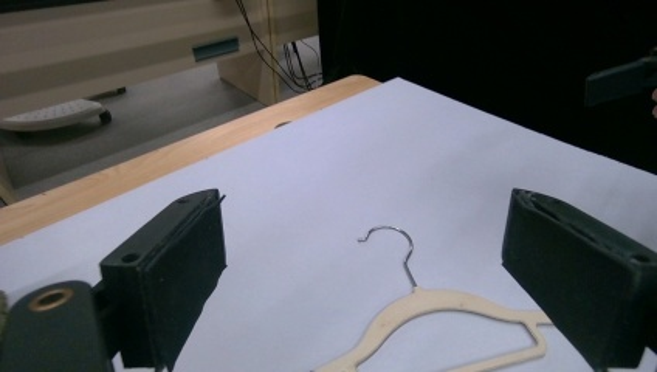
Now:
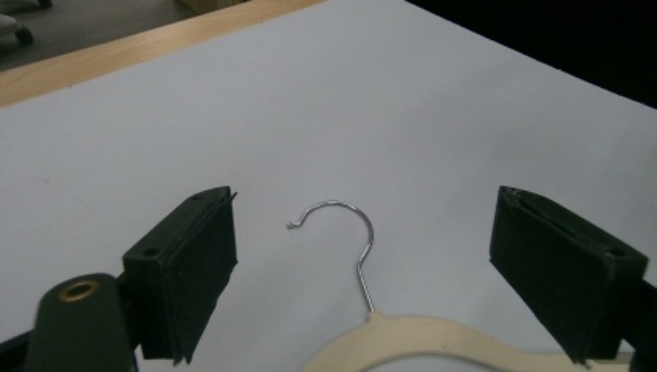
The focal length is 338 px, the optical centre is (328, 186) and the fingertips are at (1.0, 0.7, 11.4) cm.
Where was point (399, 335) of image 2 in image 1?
[433, 299]
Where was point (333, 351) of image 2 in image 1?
[394, 306]
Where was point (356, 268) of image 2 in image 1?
[404, 264]
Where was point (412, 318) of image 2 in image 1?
[441, 290]
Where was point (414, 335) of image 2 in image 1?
[443, 299]
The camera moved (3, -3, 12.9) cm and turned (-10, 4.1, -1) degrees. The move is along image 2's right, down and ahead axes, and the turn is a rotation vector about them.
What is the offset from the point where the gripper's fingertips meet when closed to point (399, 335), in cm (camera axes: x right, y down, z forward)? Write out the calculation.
In image 1: (433, 299)
Lens distortion: small
Corrected for the turn = (433, 299) rotated by (10, -4.1, 1) degrees = (402, 236)
Parallax in y = 236 - 335 = -99 px
Pixels from centre = 236 - 186 = 50 px
Depth = (focal length × move down - pixels from centre × move ahead) / parallax = (338 × (-3) - 50 × 12.9) / (-99) = (-1014 - 645) / (-99) = -1659 / (-99) = 16.8 cm
Right of the camera = (x - centre x) × depth / focal length = (399 - 328) × 16.8 / 338 = 3.5 cm
Down from the camera = (y - centre y) × depth / focal length = (335 - 186) × 16.8 / 338 = 7.4 cm
Offset = (right, down, depth) - fingertips = (3.5, 7.4, 16.8) - (1.0, 0.7, 11.4) = (2.5, 6.7, 5.4) cm
Between the fingers? no
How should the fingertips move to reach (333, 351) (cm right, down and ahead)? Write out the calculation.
In image 1: (394, 306)
Lens distortion: small
Corrected for the turn = (394, 306) rotated by (10, -4.1, 1) degrees = (365, 243)
Parallax in y = 243 - 351 = -108 px
Pixels from centre = 243 - 186 = 57 px
Depth = (focal length × move down - pixels from centre × move ahead) / parallax = (338 × (-3) - 57 × 12.9) / (-108) = (-1014 - 735.3) / (-108) = -1749.3 / (-108) = 16.2 cm
Right of the camera = (x - centre x) × depth / focal length = (333 - 328) × 16.2 / 338 = 0.2 cm
Down from the camera = (y - centre y) × depth / focal length = (351 - 186) × 16.2 / 338 = 7.9 cm
Offset = (right, down, depth) - fingertips = (0.2, 7.9, 16.2) - (1.0, 0.7, 11.4) = (-0.8, 7.2, 4.8) cm
Between the fingers? no
